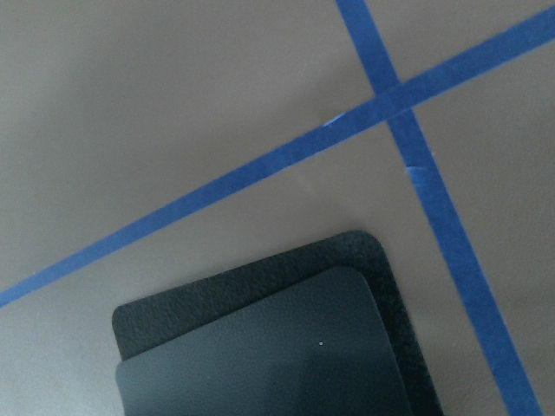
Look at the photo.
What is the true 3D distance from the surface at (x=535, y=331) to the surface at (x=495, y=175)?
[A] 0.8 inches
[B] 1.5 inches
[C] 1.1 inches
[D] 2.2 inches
D

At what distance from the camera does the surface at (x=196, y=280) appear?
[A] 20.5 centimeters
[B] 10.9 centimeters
A

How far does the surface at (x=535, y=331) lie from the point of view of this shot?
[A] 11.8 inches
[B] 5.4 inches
B

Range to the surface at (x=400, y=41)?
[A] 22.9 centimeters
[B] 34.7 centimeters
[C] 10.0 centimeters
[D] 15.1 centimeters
D

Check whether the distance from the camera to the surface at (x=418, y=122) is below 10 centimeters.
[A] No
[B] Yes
A

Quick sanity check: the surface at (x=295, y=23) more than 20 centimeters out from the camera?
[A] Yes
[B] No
B

